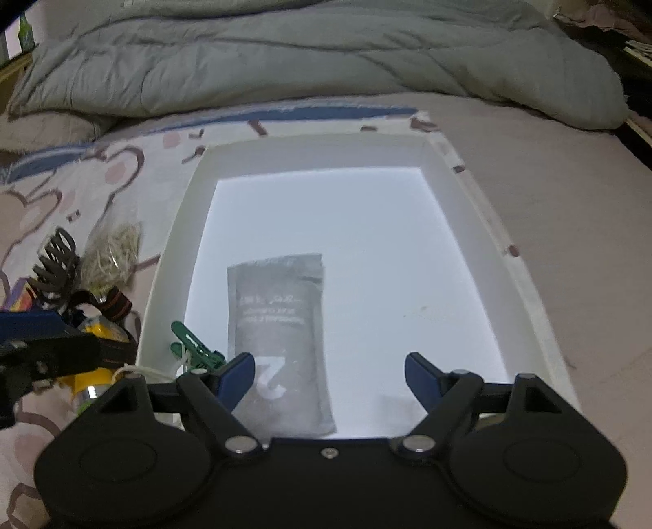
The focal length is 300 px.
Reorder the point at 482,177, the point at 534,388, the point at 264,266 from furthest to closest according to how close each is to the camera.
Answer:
the point at 482,177
the point at 264,266
the point at 534,388

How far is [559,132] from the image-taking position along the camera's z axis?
1.709ft

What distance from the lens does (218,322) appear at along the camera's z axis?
0.235 metres

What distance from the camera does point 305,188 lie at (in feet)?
1.100

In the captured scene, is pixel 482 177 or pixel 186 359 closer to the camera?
pixel 186 359

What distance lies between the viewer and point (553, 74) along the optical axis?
501 millimetres

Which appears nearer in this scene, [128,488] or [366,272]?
[128,488]

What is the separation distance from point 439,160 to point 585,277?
0.771 feet

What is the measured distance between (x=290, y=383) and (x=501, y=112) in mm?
719

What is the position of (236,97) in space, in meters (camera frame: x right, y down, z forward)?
(-0.189, -0.370, 0.502)

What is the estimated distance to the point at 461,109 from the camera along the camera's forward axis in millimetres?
526

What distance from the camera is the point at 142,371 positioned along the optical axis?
0.159 m

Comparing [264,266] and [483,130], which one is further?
[483,130]

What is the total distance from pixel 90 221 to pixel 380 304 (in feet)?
1.271

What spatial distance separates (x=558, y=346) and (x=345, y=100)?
0.539 m

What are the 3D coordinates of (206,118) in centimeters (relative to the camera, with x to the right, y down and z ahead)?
(-22.9, -30.2, 46.3)

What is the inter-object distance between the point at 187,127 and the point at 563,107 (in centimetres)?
88.2

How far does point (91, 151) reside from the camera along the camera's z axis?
38.4cm

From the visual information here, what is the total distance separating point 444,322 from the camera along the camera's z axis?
0.237 meters

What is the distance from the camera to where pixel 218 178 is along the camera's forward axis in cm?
34.2

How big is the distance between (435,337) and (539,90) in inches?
29.22

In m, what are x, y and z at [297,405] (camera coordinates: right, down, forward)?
(-0.022, 0.077, 0.180)

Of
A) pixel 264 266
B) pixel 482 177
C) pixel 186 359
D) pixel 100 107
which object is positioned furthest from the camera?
pixel 100 107
